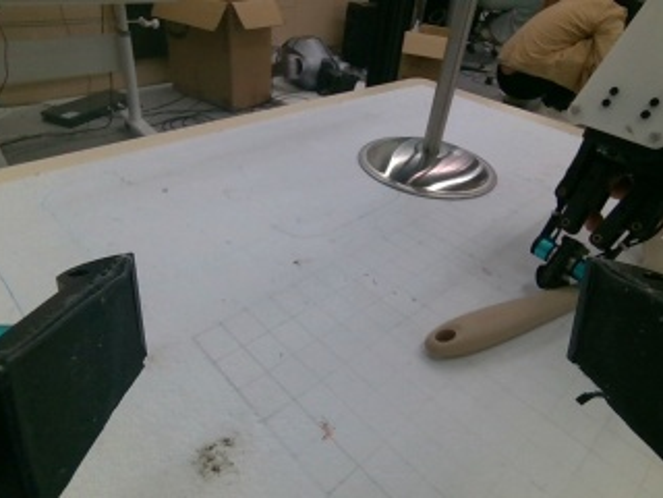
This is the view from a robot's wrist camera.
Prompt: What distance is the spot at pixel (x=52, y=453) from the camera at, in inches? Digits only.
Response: 2.3

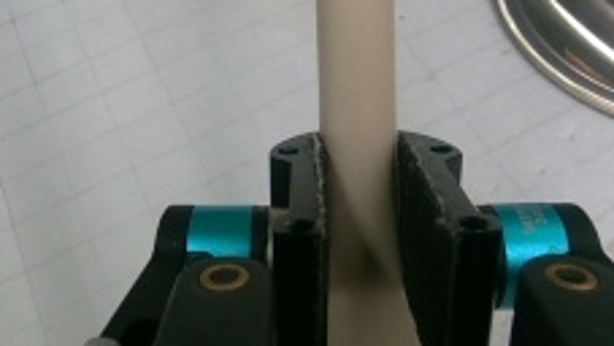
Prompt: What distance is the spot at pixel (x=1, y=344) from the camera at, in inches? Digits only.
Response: 7.6

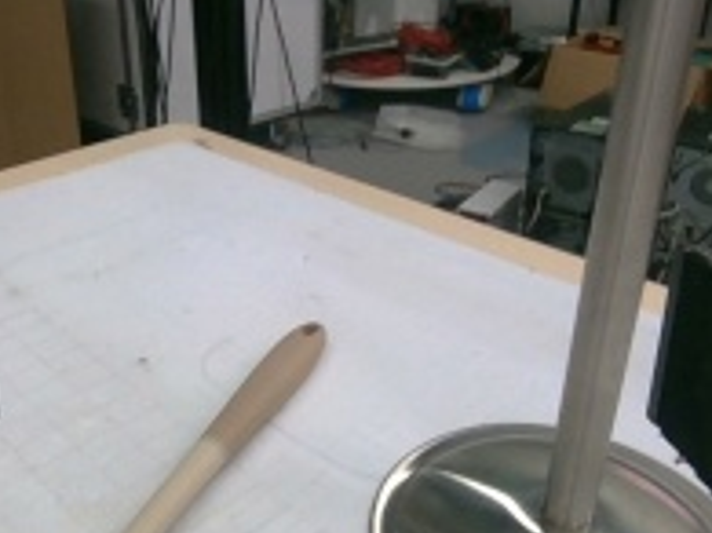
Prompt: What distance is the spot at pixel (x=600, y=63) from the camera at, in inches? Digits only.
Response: 100.9

